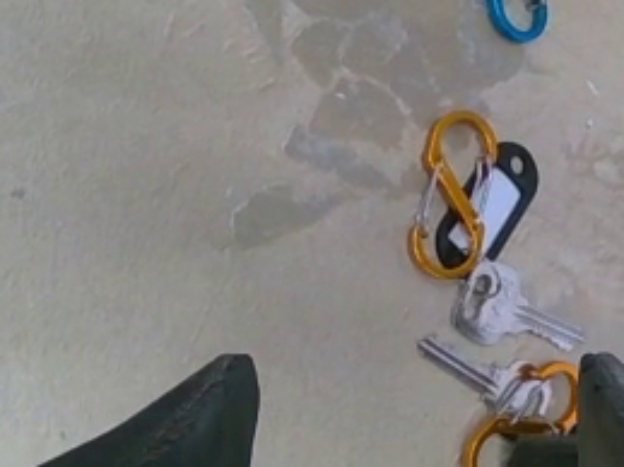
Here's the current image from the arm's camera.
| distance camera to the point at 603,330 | 30.8 centimeters |
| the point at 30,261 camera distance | 22.8 centimeters |
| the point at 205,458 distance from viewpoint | 12.0 centimeters |
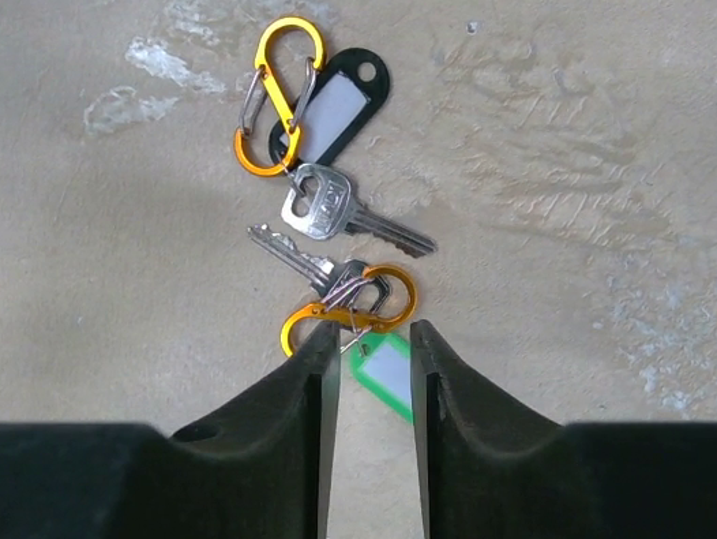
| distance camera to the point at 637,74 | 16.9 centimeters |
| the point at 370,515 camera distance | 20.5 centimeters |
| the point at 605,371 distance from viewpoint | 18.9 centimeters |
